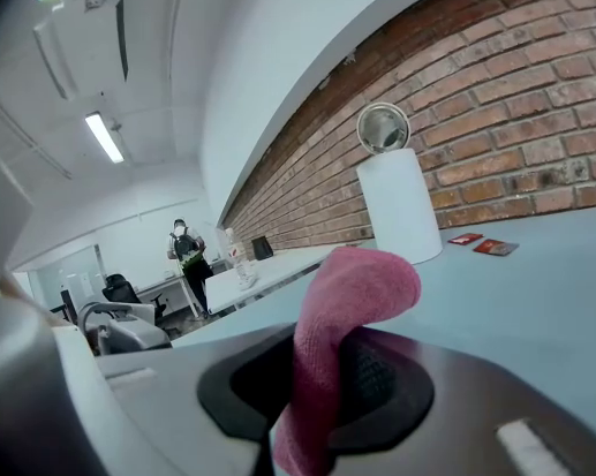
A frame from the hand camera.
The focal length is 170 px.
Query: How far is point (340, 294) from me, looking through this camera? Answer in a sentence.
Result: In this image, the depth of point (340, 294) is roughly 3.4 in.
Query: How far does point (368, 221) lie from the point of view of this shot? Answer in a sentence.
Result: Point (368, 221) sits 24.9 in from the camera.
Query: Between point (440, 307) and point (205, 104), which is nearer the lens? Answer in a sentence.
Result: Between point (440, 307) and point (205, 104), the nearer to the camera turns out to be point (440, 307).
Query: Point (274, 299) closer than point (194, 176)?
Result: Yep
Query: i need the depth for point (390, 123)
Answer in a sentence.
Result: The camera sees point (390, 123) at a depth of 12.6 in.
